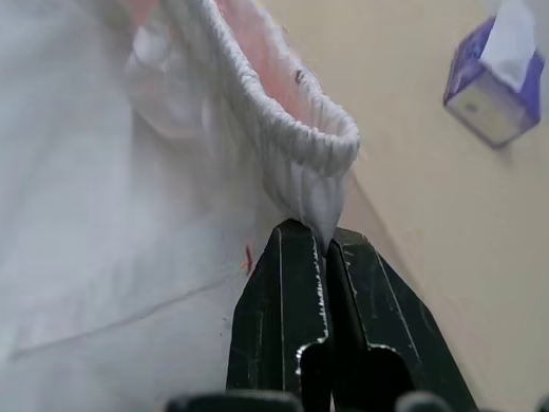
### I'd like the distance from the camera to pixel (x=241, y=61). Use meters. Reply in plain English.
Seen from the camera, pixel (x=241, y=61) lies at a depth of 0.094 m.

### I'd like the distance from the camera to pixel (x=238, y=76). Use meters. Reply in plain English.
Seen from the camera, pixel (x=238, y=76) lies at a depth of 0.092 m.

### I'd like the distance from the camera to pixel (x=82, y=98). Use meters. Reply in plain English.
Seen from the camera, pixel (x=82, y=98) lies at a depth of 0.240 m.

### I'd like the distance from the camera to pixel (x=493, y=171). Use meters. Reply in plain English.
Seen from the camera, pixel (x=493, y=171) lies at a depth of 0.471 m.

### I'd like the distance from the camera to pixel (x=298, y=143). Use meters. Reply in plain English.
Seen from the camera, pixel (x=298, y=143) lies at a depth of 0.075 m.

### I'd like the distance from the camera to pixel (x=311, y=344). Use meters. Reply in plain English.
Seen from the camera, pixel (x=311, y=344) lies at a depth of 0.057 m.

